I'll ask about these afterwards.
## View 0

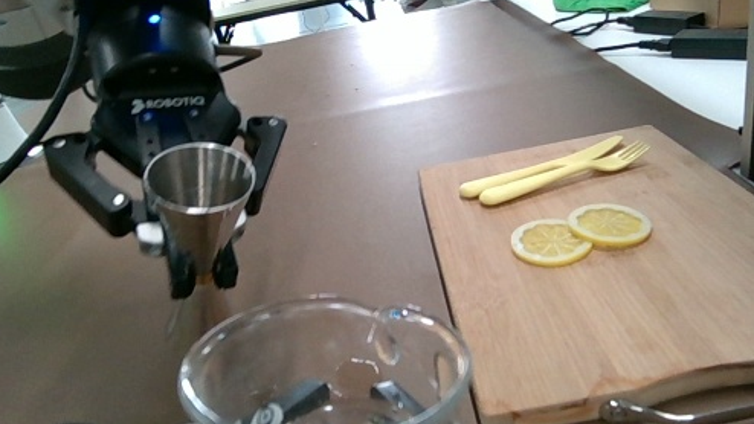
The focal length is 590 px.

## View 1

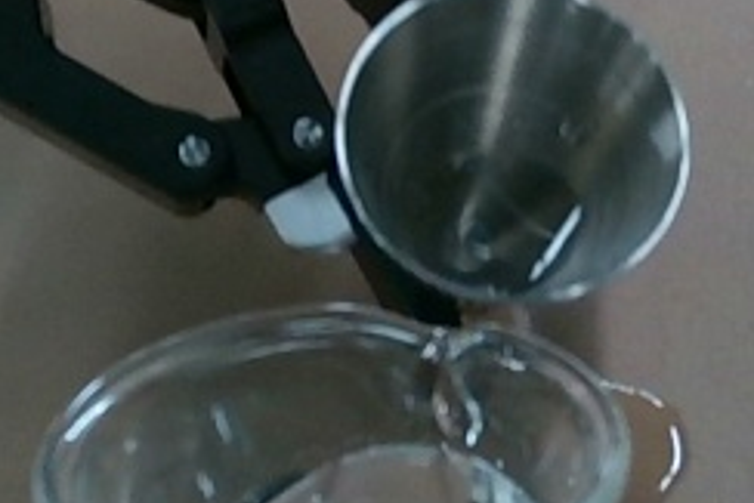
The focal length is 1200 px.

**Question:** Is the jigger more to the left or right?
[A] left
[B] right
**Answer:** [B] right

